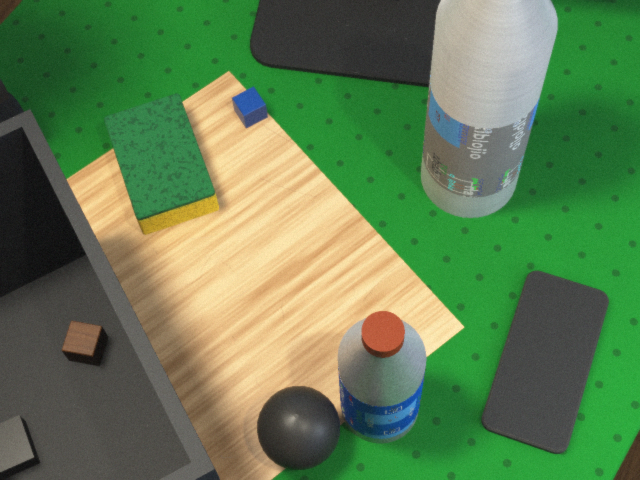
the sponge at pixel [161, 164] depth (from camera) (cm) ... 97.4
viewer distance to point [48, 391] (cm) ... 92.2
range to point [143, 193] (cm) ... 96.2
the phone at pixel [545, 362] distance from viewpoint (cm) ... 91.2
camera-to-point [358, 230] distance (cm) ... 97.9
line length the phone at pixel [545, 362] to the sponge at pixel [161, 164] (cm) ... 37.7
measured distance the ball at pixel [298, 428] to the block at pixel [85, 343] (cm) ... 20.3
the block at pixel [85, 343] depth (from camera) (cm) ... 91.0
